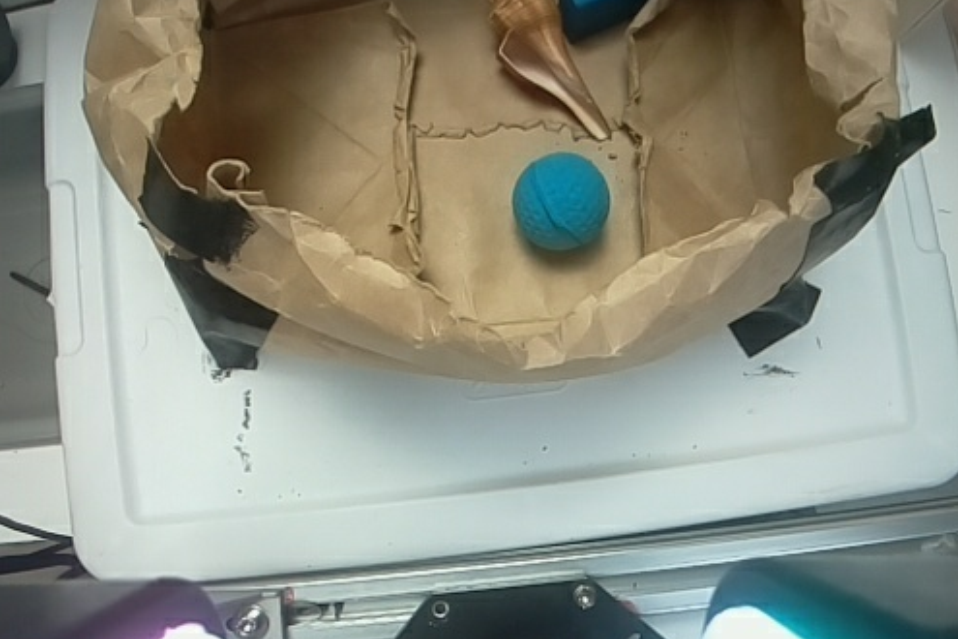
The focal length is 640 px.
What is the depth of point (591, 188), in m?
0.25
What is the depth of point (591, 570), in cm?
27.2
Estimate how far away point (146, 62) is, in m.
0.18
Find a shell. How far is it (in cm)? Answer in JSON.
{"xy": [535, 49], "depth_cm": 27.6}
